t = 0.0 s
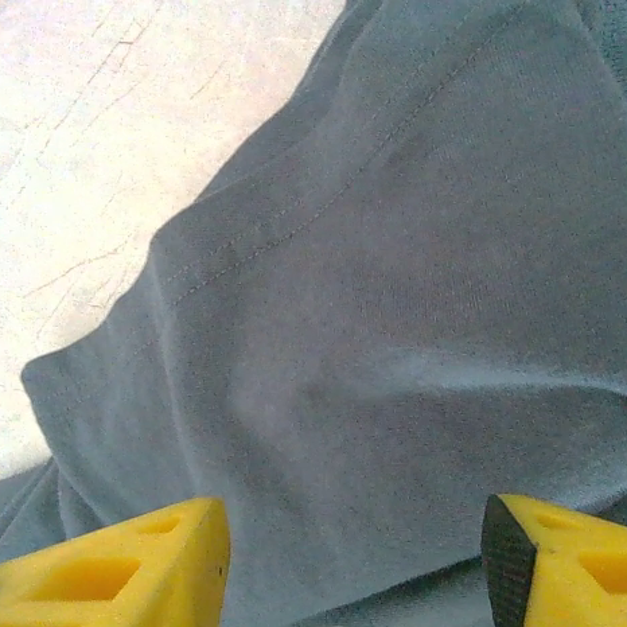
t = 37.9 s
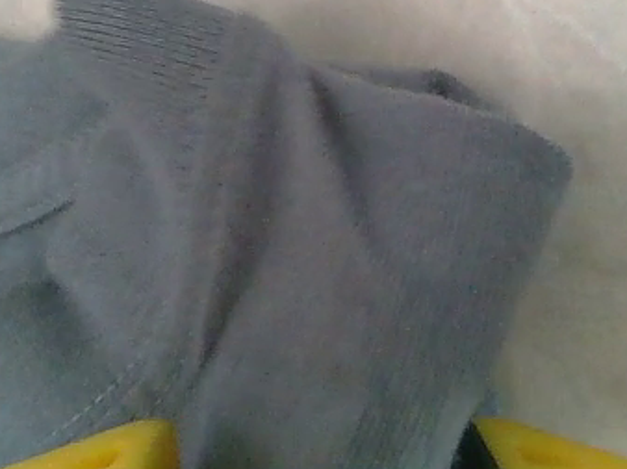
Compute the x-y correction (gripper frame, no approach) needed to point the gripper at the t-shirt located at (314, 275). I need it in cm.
0 cm left, 2 cm up
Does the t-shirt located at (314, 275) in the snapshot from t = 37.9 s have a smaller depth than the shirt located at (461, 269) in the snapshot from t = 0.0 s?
yes
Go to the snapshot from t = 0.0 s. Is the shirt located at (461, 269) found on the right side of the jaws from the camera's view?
yes
